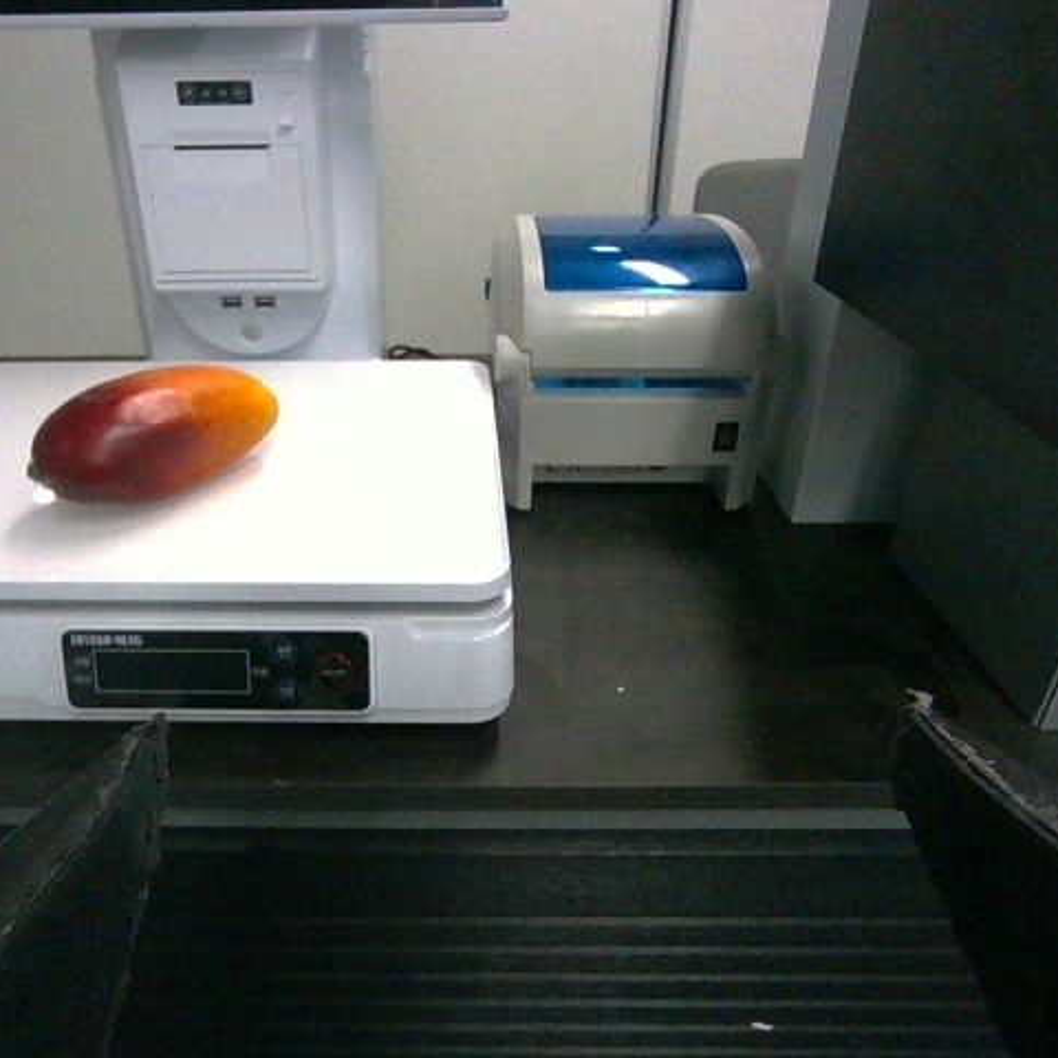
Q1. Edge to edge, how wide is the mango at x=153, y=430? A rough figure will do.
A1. 2 inches.

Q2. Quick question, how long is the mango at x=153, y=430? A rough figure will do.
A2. 5 inches.

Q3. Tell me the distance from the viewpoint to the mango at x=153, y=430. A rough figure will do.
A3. 16 inches.

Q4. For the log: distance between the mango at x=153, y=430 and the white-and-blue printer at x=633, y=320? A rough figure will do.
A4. 12 inches.

